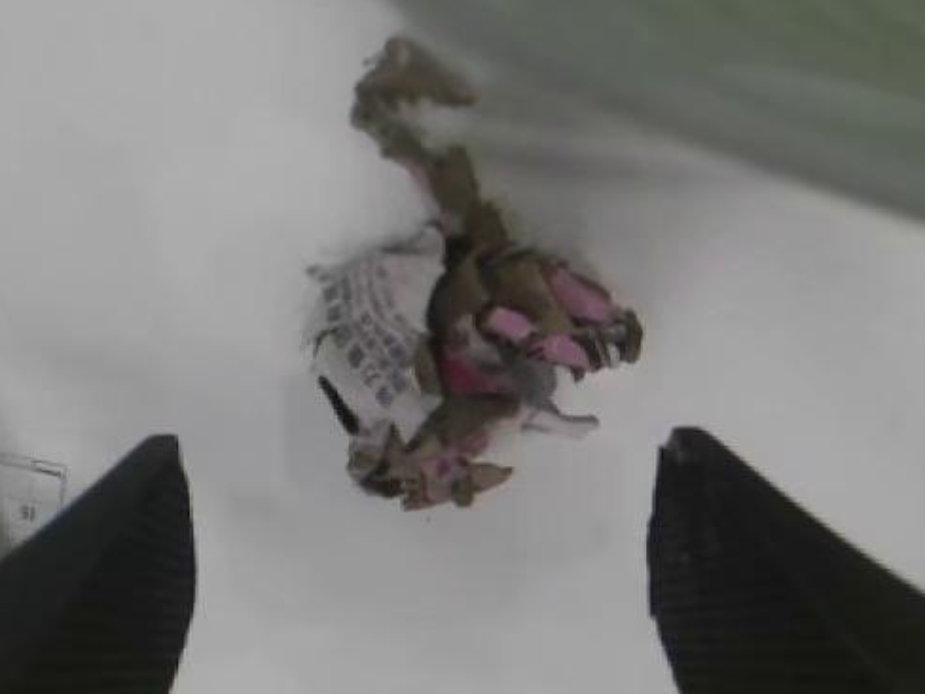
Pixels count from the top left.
The forward offset of the pinkish paper @ 469,346 from the gripper's fingertips along the approach axis is 1.4 centimeters.
I need to move sideways to line up with the pinkish paper @ 469,346, and the move is 0.8 centimeters to the right.
In tool coordinates, the vertical delta from the gripper's pointing axis to the pinkish paper @ 469,346 is 0.8 centimeters up.
